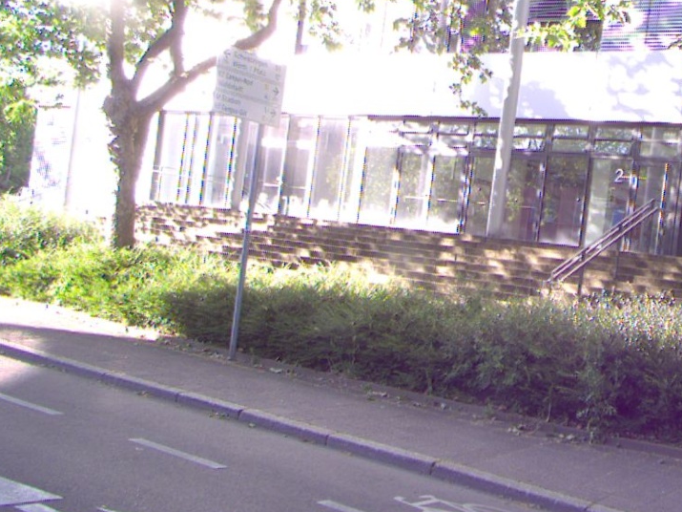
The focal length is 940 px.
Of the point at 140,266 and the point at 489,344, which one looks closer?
the point at 489,344

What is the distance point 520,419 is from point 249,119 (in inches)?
189

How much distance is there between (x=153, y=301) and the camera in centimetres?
1315

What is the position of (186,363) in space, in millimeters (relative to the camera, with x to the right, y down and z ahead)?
(-1730, 1209, 11421)

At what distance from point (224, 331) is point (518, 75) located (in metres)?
10.7

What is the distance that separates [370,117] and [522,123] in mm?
5331

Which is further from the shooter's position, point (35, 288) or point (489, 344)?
point (35, 288)

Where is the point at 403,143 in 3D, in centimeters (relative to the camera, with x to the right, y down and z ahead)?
(185, -309, 2724)

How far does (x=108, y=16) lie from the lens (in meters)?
17.8

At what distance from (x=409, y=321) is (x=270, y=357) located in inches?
74.6

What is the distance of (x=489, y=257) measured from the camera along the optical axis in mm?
19209

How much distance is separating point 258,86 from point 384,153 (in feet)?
57.1

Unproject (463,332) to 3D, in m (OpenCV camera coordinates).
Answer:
(1.33, 0.80, 10.08)

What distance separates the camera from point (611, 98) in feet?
74.4

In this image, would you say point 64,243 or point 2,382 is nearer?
point 2,382

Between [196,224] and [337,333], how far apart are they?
578 inches

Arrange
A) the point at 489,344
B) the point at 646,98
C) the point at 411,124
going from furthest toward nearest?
the point at 411,124, the point at 646,98, the point at 489,344

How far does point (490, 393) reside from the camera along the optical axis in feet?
32.2

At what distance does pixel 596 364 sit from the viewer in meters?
8.77

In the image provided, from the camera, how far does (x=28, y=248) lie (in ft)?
52.9

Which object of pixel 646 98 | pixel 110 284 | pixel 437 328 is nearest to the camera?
pixel 437 328

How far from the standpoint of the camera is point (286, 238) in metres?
22.7

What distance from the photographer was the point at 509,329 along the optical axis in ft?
31.6
